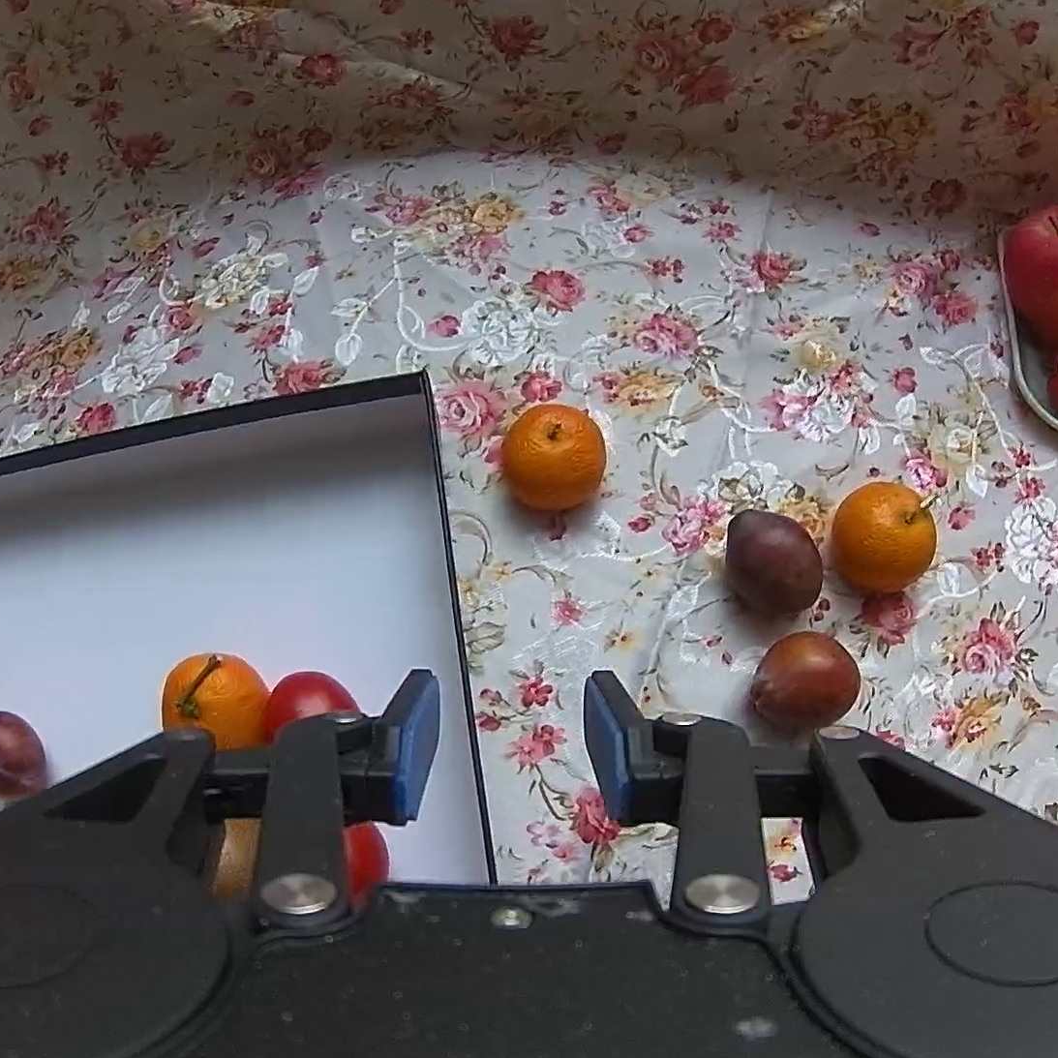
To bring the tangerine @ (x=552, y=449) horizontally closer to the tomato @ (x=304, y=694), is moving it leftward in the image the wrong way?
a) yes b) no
b) no
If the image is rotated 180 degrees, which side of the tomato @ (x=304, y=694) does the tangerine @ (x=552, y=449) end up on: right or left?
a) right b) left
b) left
